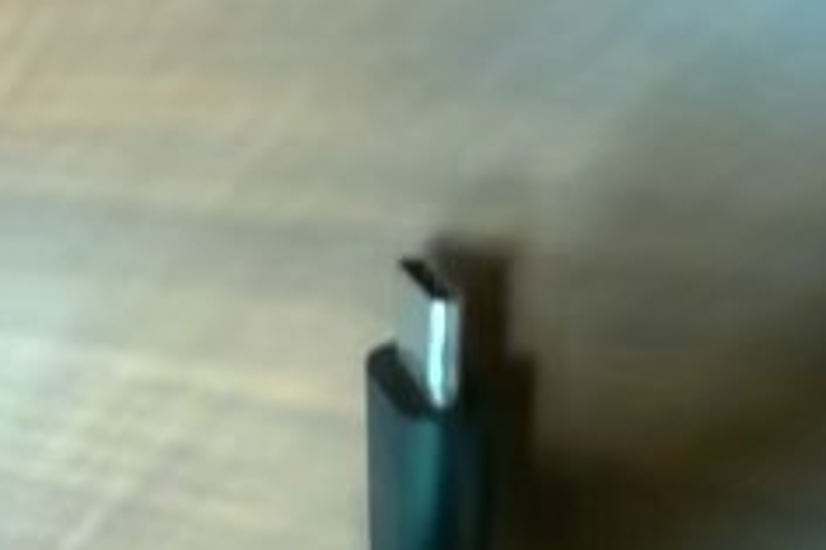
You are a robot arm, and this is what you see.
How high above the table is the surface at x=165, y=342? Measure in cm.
0.0 cm
